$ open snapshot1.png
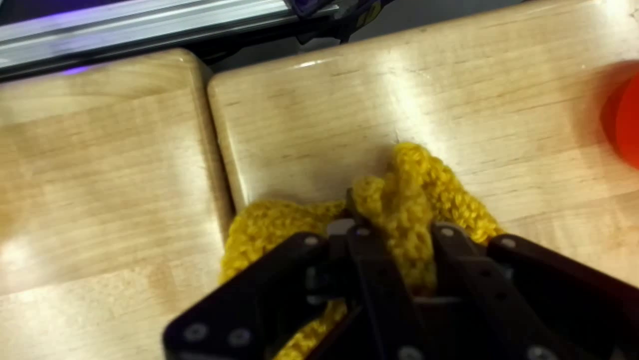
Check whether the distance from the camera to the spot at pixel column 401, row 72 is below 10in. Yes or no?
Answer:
Yes.
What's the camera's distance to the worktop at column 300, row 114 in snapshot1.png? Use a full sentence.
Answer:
The estimated depth of the worktop at column 300, row 114 in snapshot1.png from the camera is 6.9in.
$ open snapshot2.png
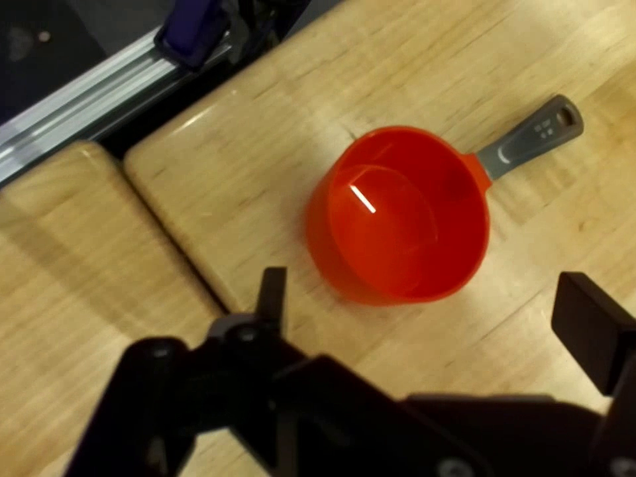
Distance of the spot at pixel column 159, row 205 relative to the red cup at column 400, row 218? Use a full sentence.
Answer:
Going straight from the red cup at column 400, row 218 to the spot at pixel column 159, row 205 covers 3.9in.
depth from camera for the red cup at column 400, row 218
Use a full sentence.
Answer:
Seen from the camera, the red cup at column 400, row 218 lies at a depth of 8.0in.
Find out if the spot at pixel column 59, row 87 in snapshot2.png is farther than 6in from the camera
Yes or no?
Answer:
Yes.
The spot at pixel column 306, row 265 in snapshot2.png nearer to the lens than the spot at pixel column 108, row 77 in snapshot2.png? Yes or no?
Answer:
Yes.
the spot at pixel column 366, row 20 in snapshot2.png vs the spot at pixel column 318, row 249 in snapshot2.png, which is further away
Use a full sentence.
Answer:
Of the spot at pixel column 366, row 20 in snapshot2.png and the spot at pixel column 318, row 249 in snapshot2.png, the more remote from the camera is the spot at pixel column 366, row 20 in snapshot2.png.
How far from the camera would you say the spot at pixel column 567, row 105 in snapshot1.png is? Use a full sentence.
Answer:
The spot at pixel column 567, row 105 in snapshot1.png sits 7.0in from the camera.
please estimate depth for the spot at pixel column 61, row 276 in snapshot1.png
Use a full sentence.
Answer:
The spot at pixel column 61, row 276 in snapshot1.png lies at roughly 6.9in from the camera.
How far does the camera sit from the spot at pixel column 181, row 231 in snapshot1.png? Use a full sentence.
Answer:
As far as I can tell, the spot at pixel column 181, row 231 in snapshot1.png is 7.0in from the camera.
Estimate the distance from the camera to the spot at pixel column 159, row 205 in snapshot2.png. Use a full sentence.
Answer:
The estimated depth of the spot at pixel column 159, row 205 in snapshot2.png from the camera is 7.8in.
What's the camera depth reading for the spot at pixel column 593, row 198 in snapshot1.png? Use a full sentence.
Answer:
The camera sees the spot at pixel column 593, row 198 in snapshot1.png at a depth of 7.1in.
